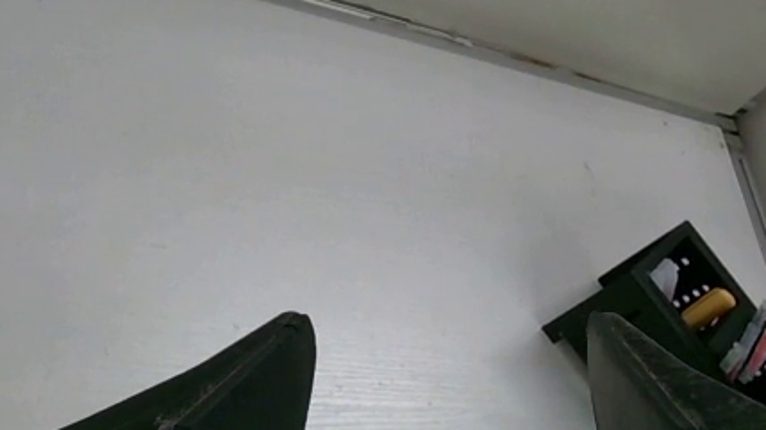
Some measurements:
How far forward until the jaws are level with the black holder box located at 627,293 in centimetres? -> Around 24.7 cm.
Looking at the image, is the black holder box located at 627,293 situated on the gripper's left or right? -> Right.
